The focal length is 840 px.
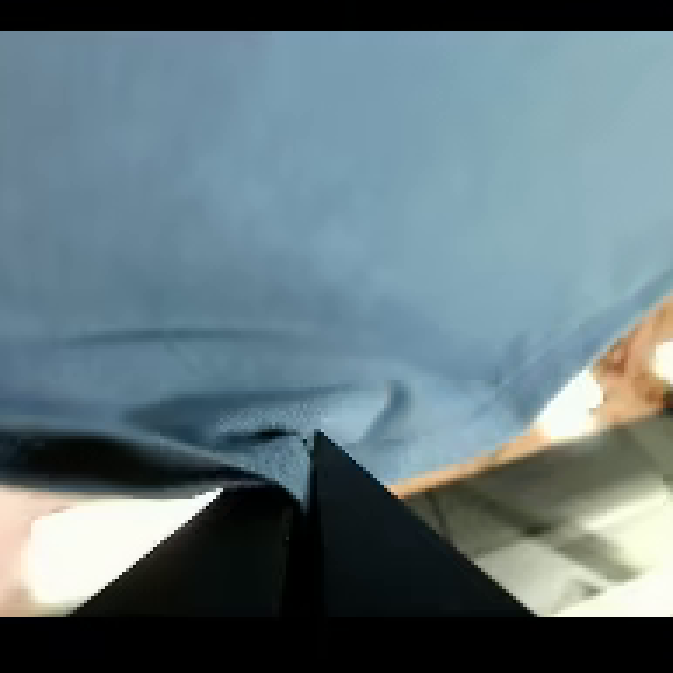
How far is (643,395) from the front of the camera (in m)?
0.346

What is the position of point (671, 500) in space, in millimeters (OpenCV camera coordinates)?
(154, 76, 392)

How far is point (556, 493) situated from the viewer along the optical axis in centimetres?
34.9

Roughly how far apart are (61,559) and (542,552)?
0.205 metres

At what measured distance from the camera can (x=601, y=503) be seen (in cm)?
36.7

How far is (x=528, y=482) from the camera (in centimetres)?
33.7

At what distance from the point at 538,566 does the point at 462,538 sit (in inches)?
2.04

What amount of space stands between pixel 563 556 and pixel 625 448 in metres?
0.055

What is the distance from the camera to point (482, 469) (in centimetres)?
31.8

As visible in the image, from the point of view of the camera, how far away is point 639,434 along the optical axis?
1.175ft

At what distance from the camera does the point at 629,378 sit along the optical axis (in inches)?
13.23

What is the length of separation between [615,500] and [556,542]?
33 mm

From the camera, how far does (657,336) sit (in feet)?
1.089

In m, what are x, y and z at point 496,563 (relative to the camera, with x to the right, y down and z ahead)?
(0.066, 0.093, 0.348)

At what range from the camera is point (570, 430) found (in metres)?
0.333

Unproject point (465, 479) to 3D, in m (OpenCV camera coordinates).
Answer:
(0.048, 0.054, 0.317)

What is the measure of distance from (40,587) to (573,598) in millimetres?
244
